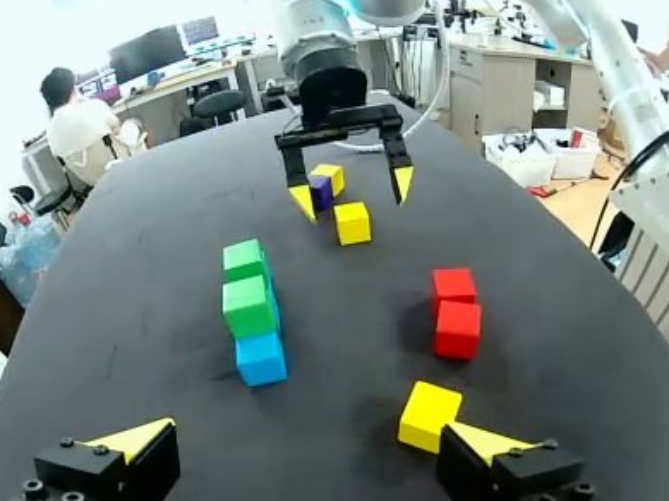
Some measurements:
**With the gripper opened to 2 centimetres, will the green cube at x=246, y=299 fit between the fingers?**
No

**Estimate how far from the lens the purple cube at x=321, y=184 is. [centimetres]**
40.1 centimetres

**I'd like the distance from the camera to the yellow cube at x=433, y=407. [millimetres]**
197 millimetres

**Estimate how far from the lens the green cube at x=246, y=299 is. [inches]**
9.6 inches

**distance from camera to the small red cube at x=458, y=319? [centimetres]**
23.8 centimetres

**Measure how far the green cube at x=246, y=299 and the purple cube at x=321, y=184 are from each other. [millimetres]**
212 millimetres

